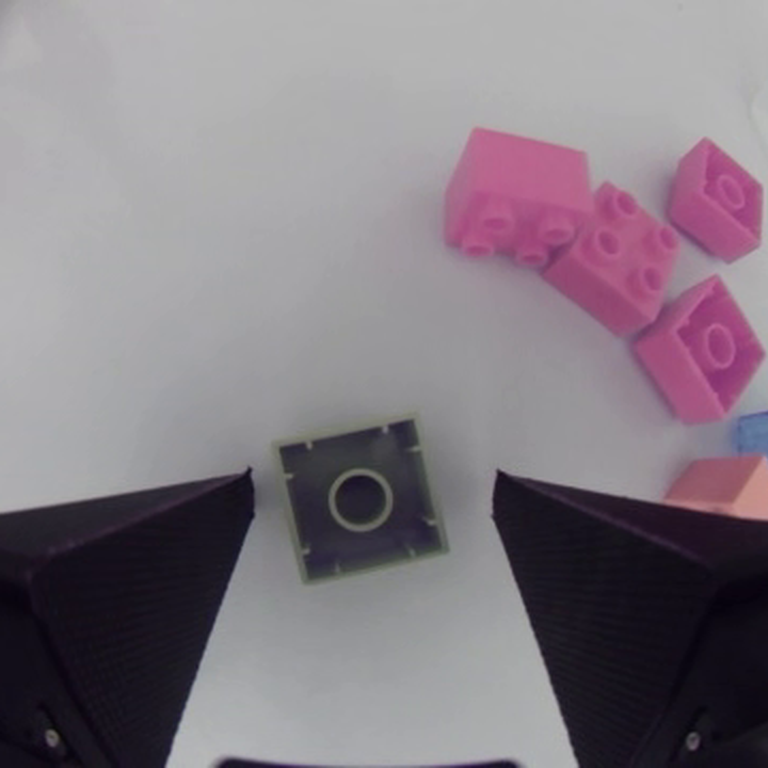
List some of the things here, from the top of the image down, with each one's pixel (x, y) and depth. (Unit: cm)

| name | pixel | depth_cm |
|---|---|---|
| pink toy brick | [521, 199] | 10.7 |
| pink toy brick | [713, 201] | 12.5 |
| pink toy brick | [619, 265] | 11.9 |
| pink toy brick | [702, 350] | 11.6 |

